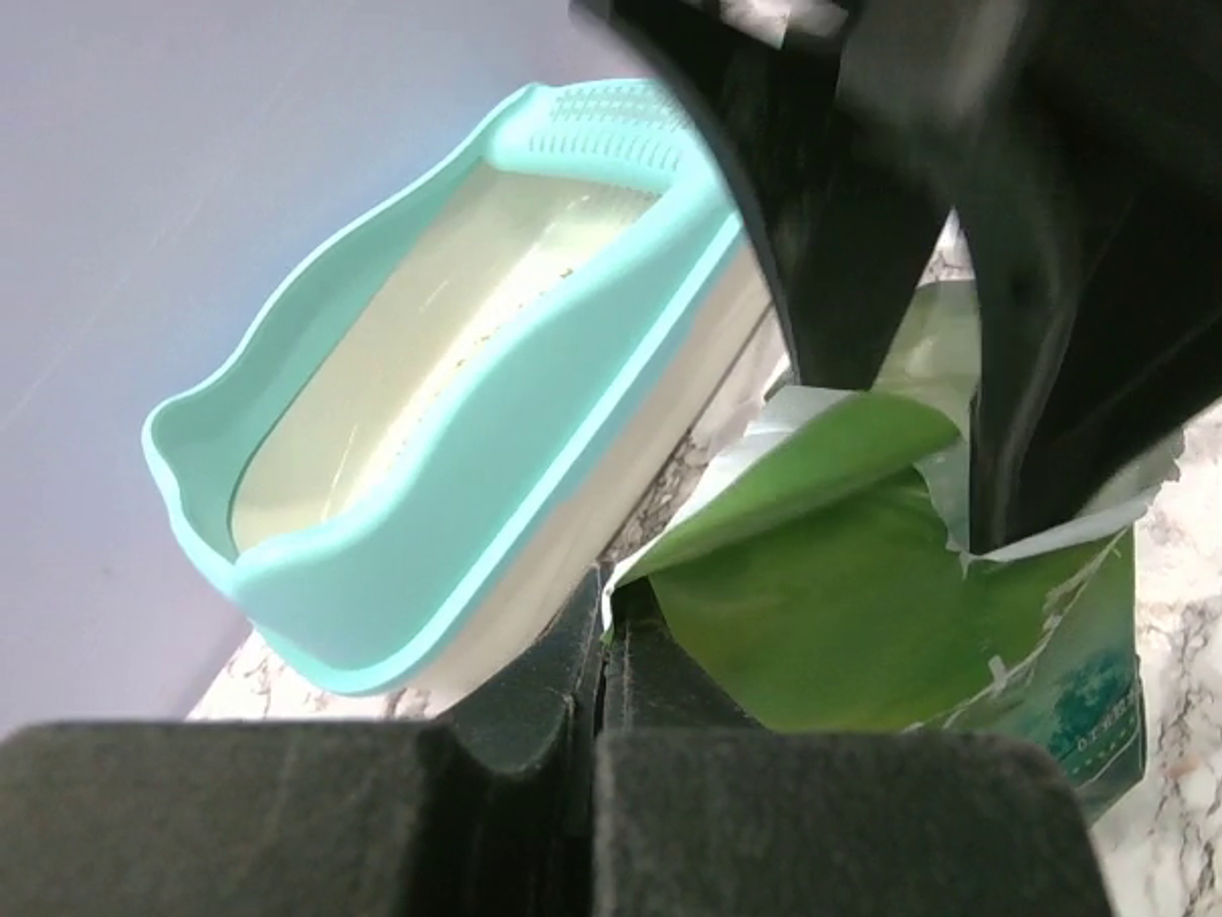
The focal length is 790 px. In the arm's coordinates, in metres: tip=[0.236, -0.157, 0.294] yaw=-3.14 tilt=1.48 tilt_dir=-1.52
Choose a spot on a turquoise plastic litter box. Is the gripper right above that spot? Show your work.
Turquoise plastic litter box: at (437, 423)
Going straight down, the gripper lands at: (956, 838)
Error right in the image ≈ -0.182 m
Error up in the image ≈ 0.190 m
Image right, in the arm's axes = (cos(yaw), sin(yaw)) = (cos(-3.14), sin(-3.14)) = (-1.000, -0.002)
Image up, in the arm's axes = (-sin(yaw), cos(yaw)) = (0.002, -1.000)
Move = error right × image right + error up × image up = -0.182 × (-1.000, -0.002) + 0.190 × (0.002, -1.000) = (0.182, -0.190) m
New position = tip + move = (0.236, -0.157) + (0.182, -0.190) = (0.418, -0.347) m
Length of the move = √(0.182² + (-0.190)²) = 0.263 m
Lined up (within 0.02 m)? 0.263 ≥ 0.02, so no
